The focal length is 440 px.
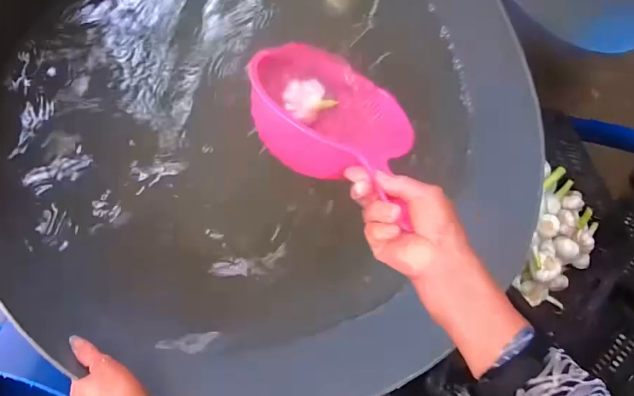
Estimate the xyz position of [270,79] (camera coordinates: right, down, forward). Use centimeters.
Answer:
(-5.2, -13.9, 49.5)

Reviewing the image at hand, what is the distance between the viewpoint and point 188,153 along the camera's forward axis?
47.8cm

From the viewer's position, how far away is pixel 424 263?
35.6cm

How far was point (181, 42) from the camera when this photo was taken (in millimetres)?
451

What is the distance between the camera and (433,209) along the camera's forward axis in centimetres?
36.6

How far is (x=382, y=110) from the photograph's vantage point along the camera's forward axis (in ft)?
1.699

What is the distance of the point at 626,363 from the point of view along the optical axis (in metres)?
0.832

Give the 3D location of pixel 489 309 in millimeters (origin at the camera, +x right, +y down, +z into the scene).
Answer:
(143, 87, 333)

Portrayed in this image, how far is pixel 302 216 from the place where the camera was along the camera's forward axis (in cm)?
54.8

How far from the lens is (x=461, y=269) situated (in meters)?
0.347

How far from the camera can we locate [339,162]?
46.1 centimetres

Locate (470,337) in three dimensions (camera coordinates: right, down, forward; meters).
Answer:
(0.130, 0.113, 0.337)
